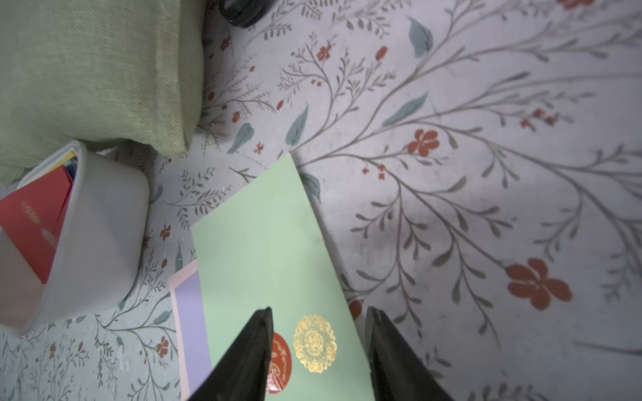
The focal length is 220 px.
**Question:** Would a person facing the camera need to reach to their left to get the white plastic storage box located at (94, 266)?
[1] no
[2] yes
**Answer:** 1

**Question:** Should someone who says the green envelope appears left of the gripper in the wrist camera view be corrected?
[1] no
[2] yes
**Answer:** 1

